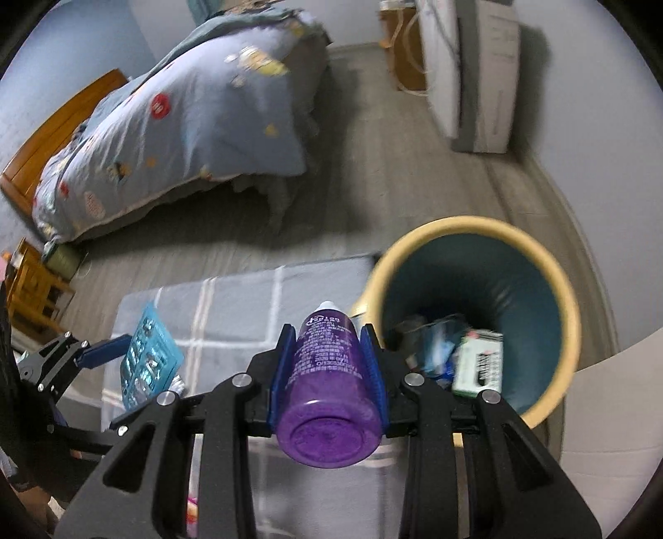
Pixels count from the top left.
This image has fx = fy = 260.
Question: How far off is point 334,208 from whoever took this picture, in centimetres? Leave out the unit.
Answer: 71.0

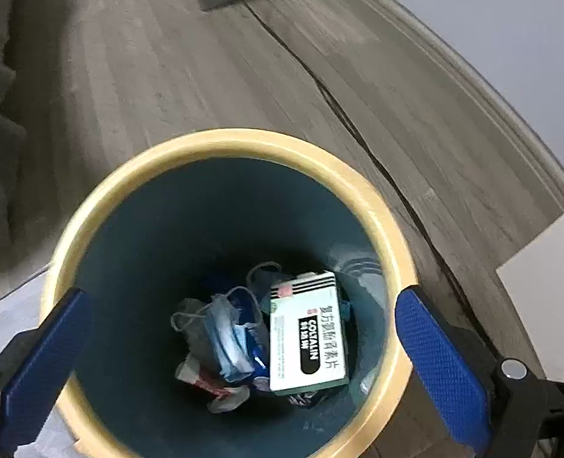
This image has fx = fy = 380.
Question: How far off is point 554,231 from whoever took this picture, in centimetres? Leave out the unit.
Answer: 29.1

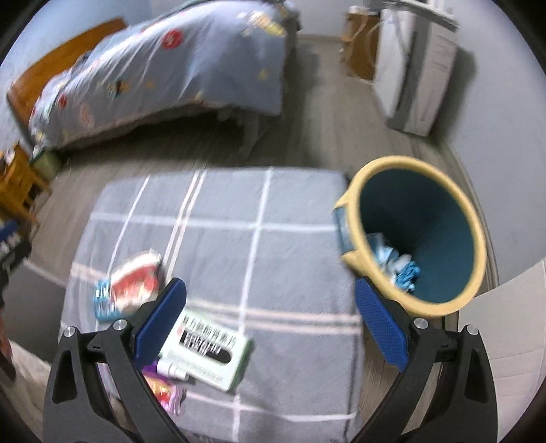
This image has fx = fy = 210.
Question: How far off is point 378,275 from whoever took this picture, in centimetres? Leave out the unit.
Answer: 20.4

